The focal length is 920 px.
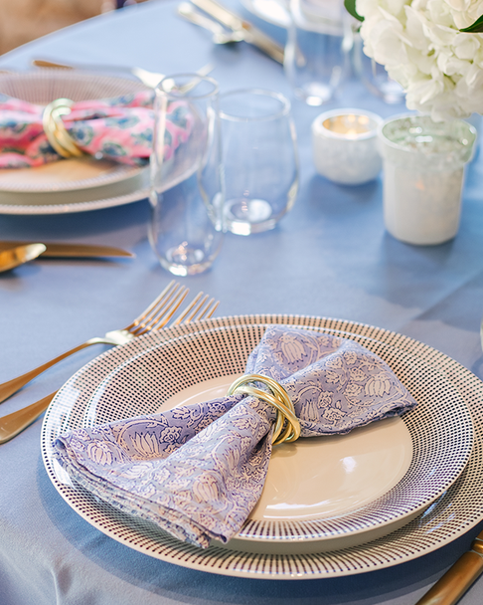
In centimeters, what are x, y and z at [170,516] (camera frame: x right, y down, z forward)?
(-5, 14, 60)

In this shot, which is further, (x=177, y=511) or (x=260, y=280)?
(x=260, y=280)

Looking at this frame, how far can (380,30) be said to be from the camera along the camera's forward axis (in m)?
0.91

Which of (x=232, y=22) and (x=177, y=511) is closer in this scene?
(x=177, y=511)

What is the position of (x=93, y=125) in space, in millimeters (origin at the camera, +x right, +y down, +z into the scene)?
(-189, -225, 1187)

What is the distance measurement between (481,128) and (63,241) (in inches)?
24.3

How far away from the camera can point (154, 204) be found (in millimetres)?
1011

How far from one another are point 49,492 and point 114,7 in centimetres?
169

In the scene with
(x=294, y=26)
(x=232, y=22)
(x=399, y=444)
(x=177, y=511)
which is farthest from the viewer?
(x=232, y=22)

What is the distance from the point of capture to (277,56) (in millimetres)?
1520

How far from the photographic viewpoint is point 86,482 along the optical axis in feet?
2.11

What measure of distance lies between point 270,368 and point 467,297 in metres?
0.32

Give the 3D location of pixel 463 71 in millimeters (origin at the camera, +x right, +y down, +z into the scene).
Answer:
(208, -216, 860)

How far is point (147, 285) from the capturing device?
1.00 m

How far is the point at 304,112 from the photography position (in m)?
1.37

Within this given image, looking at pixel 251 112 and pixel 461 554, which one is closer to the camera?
pixel 461 554

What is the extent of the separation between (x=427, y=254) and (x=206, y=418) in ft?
1.44

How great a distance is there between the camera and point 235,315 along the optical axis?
0.92 metres

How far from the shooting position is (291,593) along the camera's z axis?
605 millimetres

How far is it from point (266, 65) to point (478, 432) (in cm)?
93

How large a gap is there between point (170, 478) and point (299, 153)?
2.42 ft

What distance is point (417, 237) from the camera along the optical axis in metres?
1.07

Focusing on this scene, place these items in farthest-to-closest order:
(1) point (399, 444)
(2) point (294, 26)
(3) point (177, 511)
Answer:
(2) point (294, 26), (1) point (399, 444), (3) point (177, 511)
